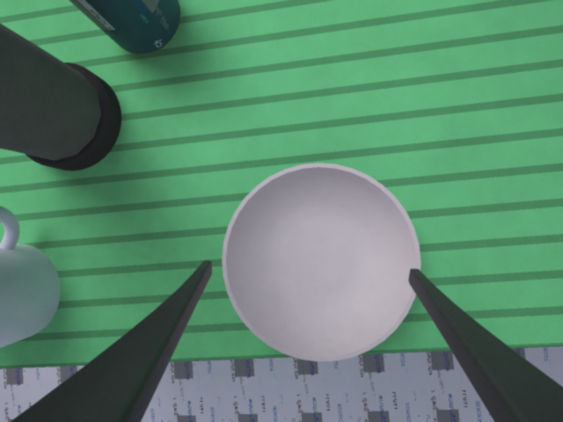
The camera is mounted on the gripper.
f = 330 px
<question>How much distance separates the camera from pixel 550,264?</question>
<answer>24.9 centimetres</answer>
<question>How much distance separates the camera from the bowl near 320,262?</question>
<answer>26.3 centimetres</answer>
<question>How much distance separates the camera from pixel 98,307?</question>
<answer>28.6 centimetres</answer>
<question>How much distance separates the camera from pixel 384,306?</question>
<answer>24.0 centimetres</answer>
<question>How much distance separates the camera from pixel 101,347?</question>
<answer>28.4 centimetres</answer>
<question>How much distance separates the camera from pixel 515,280?</question>
<answer>25.1 centimetres</answer>
